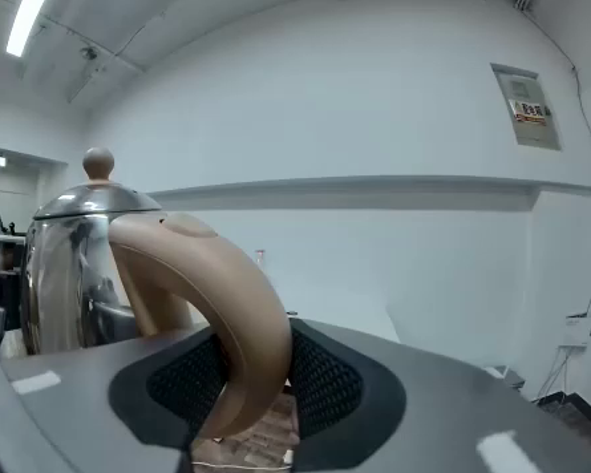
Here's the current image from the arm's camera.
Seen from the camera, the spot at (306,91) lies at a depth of 1030 mm.
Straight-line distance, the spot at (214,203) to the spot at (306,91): 977 mm.
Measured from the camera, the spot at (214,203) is 1368 mm away.
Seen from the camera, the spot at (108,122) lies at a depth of 1671 mm.
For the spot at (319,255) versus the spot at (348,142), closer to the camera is the spot at (348,142).
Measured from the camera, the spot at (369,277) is 1111 mm away.
